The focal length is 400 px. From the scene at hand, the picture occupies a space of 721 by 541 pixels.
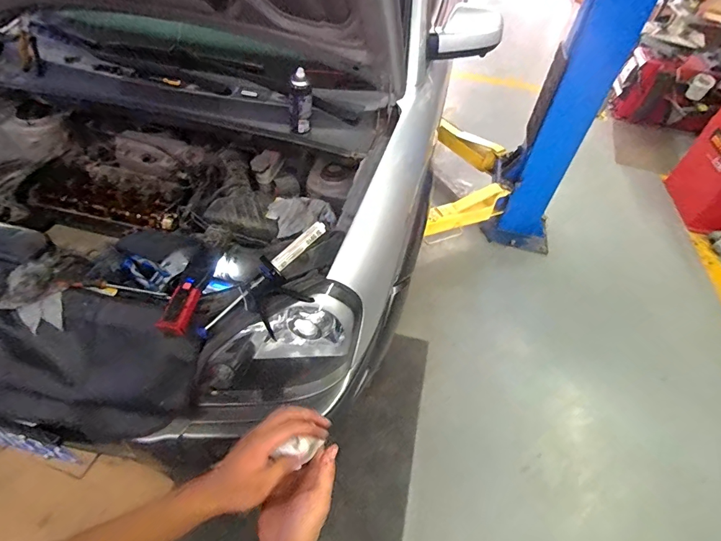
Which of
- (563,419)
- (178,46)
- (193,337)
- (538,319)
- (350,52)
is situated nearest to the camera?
(193,337)

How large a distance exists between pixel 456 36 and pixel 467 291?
1.289 m

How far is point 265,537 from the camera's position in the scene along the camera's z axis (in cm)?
47.0

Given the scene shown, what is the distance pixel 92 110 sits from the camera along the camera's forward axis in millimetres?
1345

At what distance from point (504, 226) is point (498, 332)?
695 millimetres

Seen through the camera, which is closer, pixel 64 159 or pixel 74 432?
pixel 74 432

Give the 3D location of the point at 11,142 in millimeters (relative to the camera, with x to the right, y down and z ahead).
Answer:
(-1230, -452, 1396)

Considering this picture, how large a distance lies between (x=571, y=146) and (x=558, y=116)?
0.179m

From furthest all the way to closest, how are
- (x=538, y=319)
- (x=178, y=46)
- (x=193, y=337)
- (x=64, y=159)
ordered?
(x=538, y=319) → (x=64, y=159) → (x=178, y=46) → (x=193, y=337)

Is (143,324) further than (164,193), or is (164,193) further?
(164,193)

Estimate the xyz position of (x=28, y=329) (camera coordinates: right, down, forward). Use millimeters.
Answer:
(-729, 130, 869)

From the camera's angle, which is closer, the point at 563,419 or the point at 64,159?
the point at 64,159

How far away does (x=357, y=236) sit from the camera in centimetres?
103.4

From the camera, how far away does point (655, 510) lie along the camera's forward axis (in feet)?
5.100

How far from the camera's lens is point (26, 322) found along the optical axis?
865 millimetres

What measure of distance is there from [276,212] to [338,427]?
96.0 centimetres

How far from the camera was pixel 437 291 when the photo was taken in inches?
86.42

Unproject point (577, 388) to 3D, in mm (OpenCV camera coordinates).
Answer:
(1153, 625, 2105)

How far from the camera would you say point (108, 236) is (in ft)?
4.290

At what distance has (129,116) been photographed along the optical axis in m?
1.355

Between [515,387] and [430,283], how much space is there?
2.335 ft

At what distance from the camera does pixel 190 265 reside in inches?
35.85

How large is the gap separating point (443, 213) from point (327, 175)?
1.096 m
